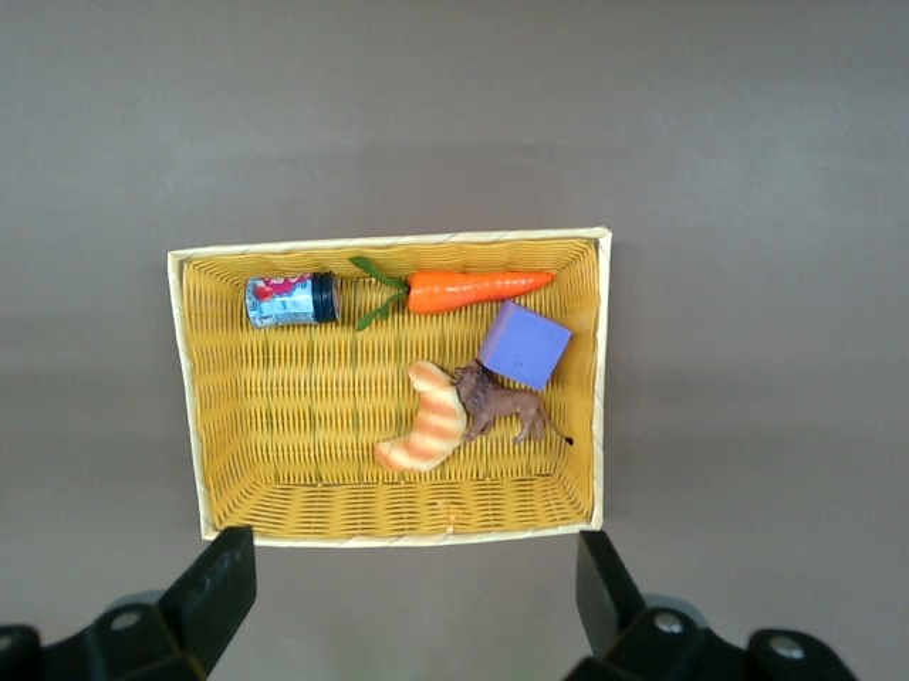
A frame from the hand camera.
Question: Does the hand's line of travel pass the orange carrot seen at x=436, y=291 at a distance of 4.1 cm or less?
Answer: no

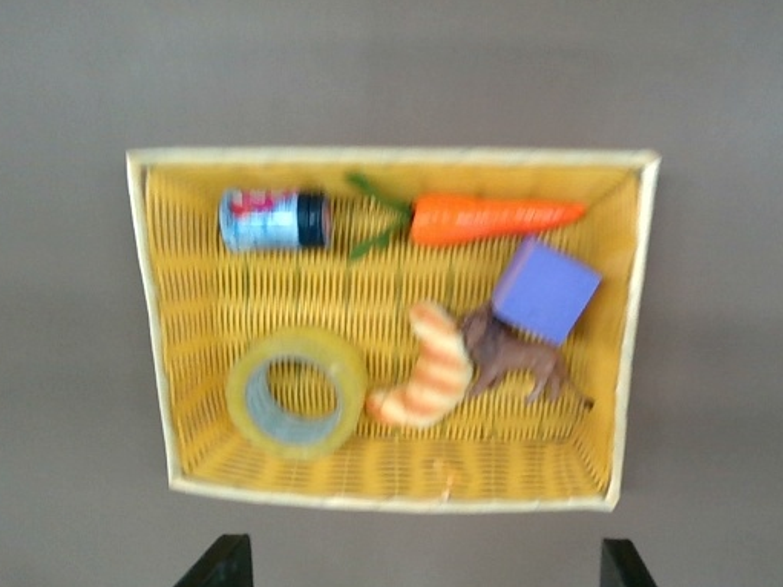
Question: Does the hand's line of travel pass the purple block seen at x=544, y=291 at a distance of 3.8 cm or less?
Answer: no

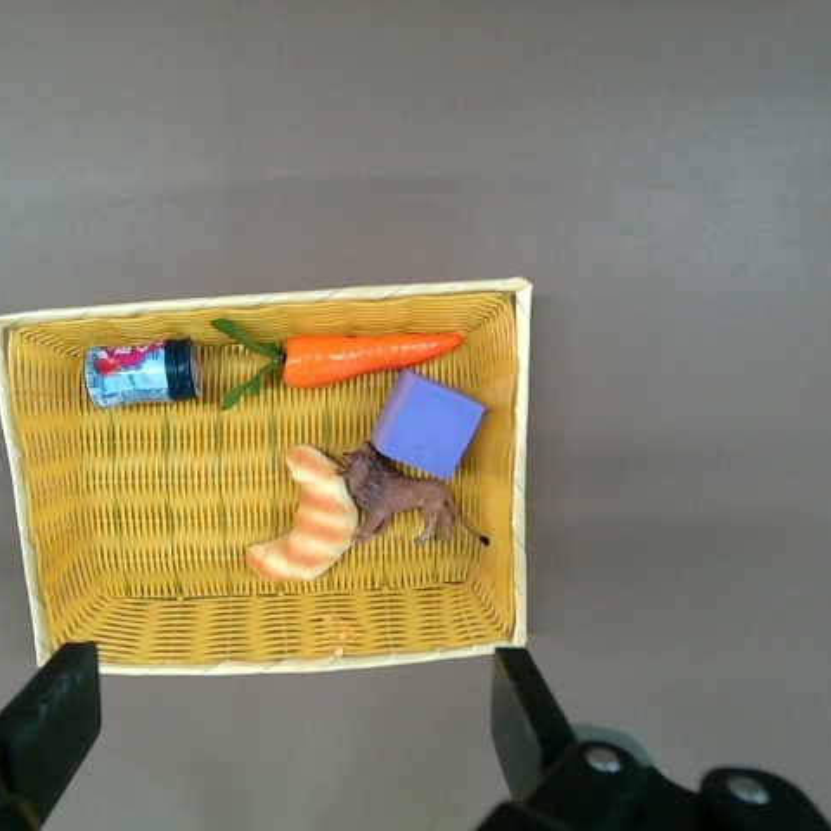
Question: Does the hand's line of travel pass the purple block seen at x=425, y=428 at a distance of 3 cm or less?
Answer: no

